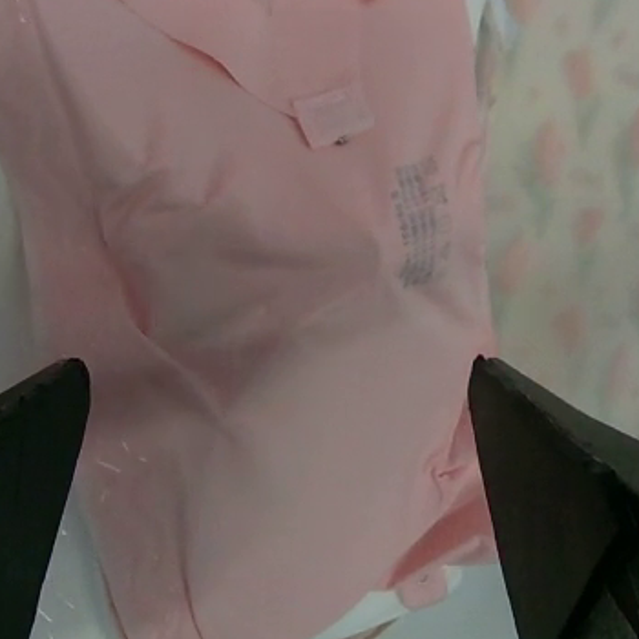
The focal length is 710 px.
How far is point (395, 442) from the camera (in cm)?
23.5
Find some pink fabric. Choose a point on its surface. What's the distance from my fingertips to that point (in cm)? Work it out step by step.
Where the fingertips would meet: pixel (288, 366), depth ~ 14.8 cm
Pink fabric: pixel (256, 256), depth ~ 19.0 cm
Ahead = object depth - fingertip depth = 19.0 - 14.8 = 4.2 cm
Right of the fingertips ~ -1.1 cm
Down from the fingertips ~ -2.2 cm
Total distance = sqrt(ahead**2 + right**2 + down**2) = sqrt(4.2**2 + (-1.1)**2 + (-2.2)**2) = 4.9 cm
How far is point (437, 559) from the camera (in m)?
0.26
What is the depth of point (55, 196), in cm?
17.4
